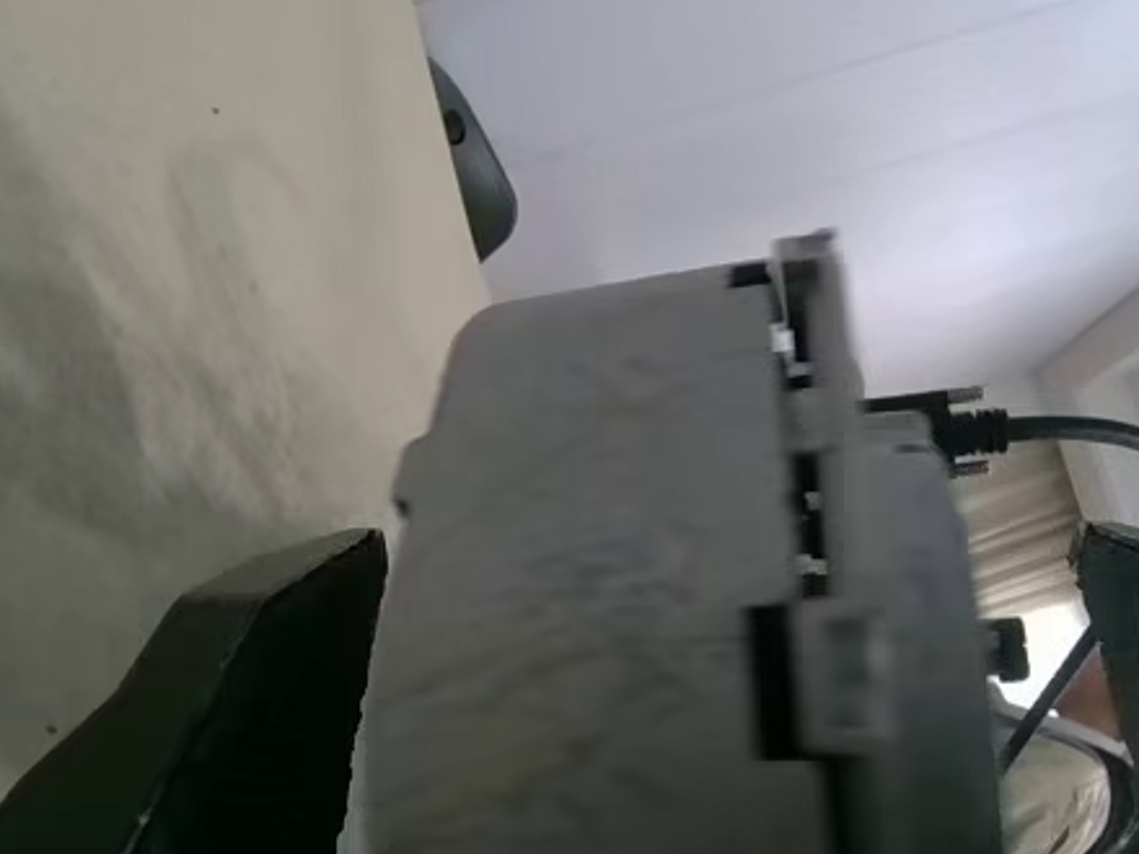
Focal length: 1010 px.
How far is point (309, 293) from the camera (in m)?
0.343
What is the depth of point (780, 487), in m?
0.081
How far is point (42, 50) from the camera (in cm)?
21.3
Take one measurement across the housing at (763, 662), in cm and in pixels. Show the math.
Real size ~ 4.8 cm
Edge pixels: (374, 662), (984, 662)
Apparent size = 984 - 374 = 610 px
